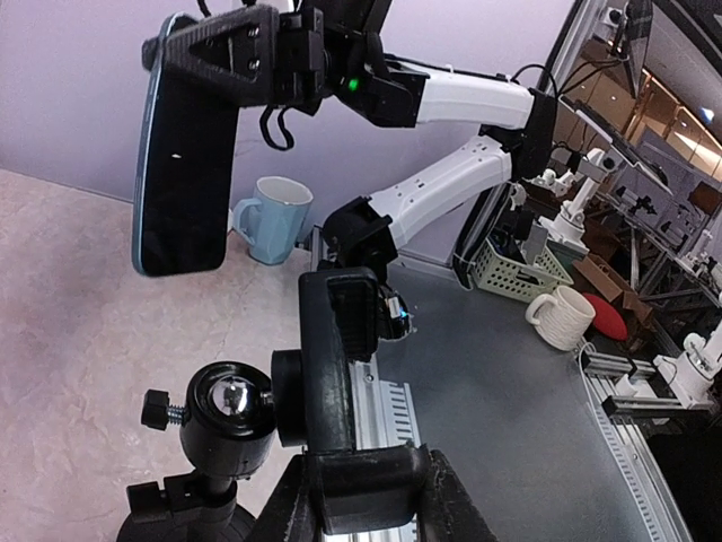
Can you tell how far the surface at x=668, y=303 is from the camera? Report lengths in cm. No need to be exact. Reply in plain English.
Estimated at 275 cm.
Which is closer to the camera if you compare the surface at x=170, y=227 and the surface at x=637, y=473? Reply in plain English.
The closer one is the surface at x=170, y=227.
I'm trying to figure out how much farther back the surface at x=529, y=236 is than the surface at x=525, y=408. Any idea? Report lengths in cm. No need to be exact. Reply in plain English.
Looks like 31 cm.
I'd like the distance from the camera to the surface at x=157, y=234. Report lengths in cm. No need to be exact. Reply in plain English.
Close to 19 cm.
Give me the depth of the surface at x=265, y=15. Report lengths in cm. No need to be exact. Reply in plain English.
It's about 20 cm away.
